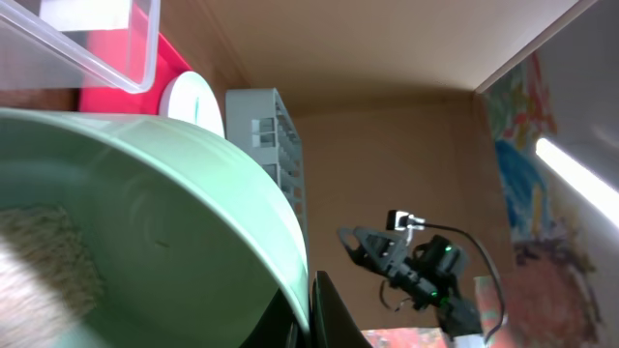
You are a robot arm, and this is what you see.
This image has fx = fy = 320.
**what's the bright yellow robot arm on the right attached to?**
the arm isn't yellow, it's dark

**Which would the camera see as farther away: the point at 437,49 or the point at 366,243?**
The point at 437,49 sits farther back.

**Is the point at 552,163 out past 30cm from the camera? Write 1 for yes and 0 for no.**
1

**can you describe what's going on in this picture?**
a pale green bowl fills the left side up close, with something blurry and brownish in it. behind it are a clear plastic container, something red with a white oval piece, and a light grey slotted rack. a dark robot arm with a cable stands off to the right, near a bright strip light and some colourful artwork.

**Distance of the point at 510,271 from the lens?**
I'd say 103.9cm.

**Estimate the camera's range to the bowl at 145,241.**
13.8cm from the camera.

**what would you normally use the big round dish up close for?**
holding or serving food

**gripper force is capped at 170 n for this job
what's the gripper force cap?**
170 n

